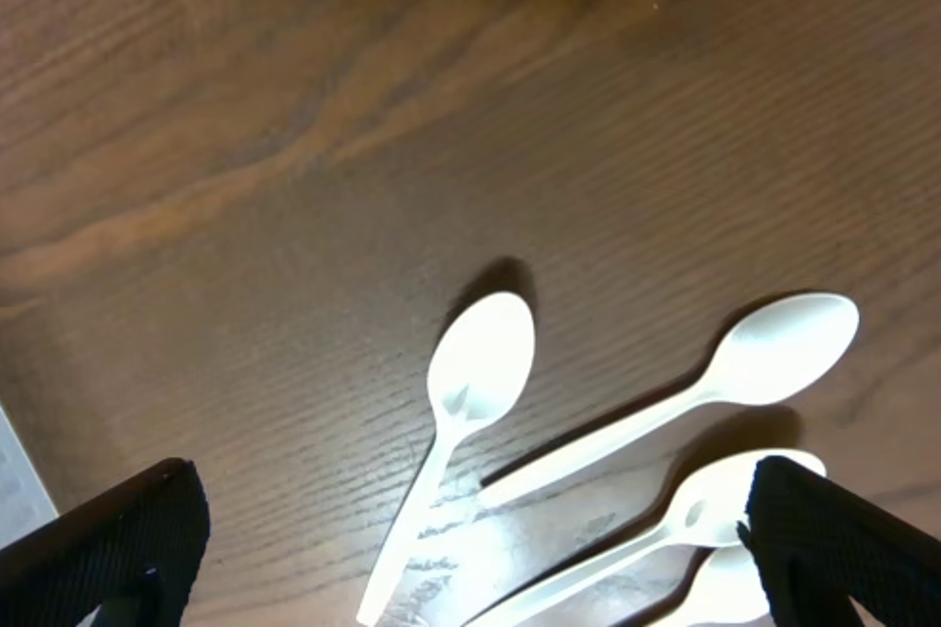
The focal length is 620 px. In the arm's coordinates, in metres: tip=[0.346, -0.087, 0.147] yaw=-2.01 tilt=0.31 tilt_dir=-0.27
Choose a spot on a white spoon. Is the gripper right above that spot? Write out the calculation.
White spoon: at (484, 349)
Spot straight below the gripper: (488, 325)
Gap right in the picture ~ -0.001 m
Gap up in the picture ~ -0.010 m
Picture right, in the arm's axes = (cos(yaw), sin(yaw)) = (cos(-2.01), sin(-2.01)) = (-0.425, -0.905)
Picture up, in the arm's axes = (-sin(yaw), cos(yaw)) = (0.905, -0.425)
Move = gap right * picture right + gap up * picture up = -0.001 * (-0.425, -0.905) + (-0.010) * (0.905, -0.425) = (-0.009, 0.005) m
New position = tip + move = (0.346, -0.087) + (-0.009, 0.005) = (0.337, -0.082) m
Length of the move = sqrt((-0.009)**2 + 0.005**2) = 0.010 m
Lined up (within 0.02 m)? 0.010 < 0.02, so yes
